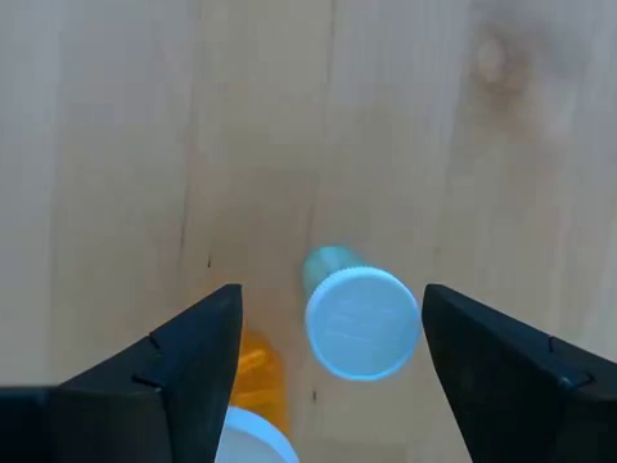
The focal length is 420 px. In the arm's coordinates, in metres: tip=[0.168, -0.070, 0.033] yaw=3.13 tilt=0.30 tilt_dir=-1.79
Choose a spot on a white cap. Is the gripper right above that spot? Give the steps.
White cap: pixel (360, 320)
Spot straight below the gripper: (331, 307)
Offset right in the picture ≈ 0.005 m
Offset up in the picture ≈ 0.001 m
Picture right, in the arm's axes = (cos(yaw), sin(yaw)) = (cos(3.13), sin(3.13)) = (-1.000, 0.012)
Picture up, in the arm's axes = (-sin(yaw), cos(yaw)) = (-0.012, -1.000)
Move = offset right × picture right + offset up × picture up = 0.005 × (-1.000, 0.012) + 0.001 × (-0.012, -1.000) = (-0.005, -0.001) m
New position = tip + move = (0.168, -0.070) + (-0.005, -0.001) = (0.163, -0.071) m
Distance to move = √((-0.005)² + (-0.001)²) = 0.005 m
Lined up (within 0.02 m)? 0.005 < 0.02, so yes
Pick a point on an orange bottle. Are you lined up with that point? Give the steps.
Orange bottle: pixel (259, 367)
Spot straight below the gripper: (331, 307)
Offset right in the picture ≈ -0.020 m
Offset up in the picture ≈ -0.031 m
Picture right, in the arm's axes = (cos(yaw), sin(yaw)) = (cos(3.13), sin(3.13)) = (-1.000, 0.012)
Picture up, in the arm's axes = (-sin(yaw), cos(yaw)) = (-0.012, -1.000)
Move = offset right × picture right + offset up × picture up = -0.020 × (-1.000, 0.012) + (-0.031) × (-0.012, -1.000) = (0.020, 0.031) m
New position = tip + move = (0.168, -0.070) + (0.020, 0.031) = (0.188, -0.039) m
Distance to move = √(0.020² + 0.031²) = 0.037 m
Lined up (within 0.02 m)? 0.037 ≥ 0.02, so no
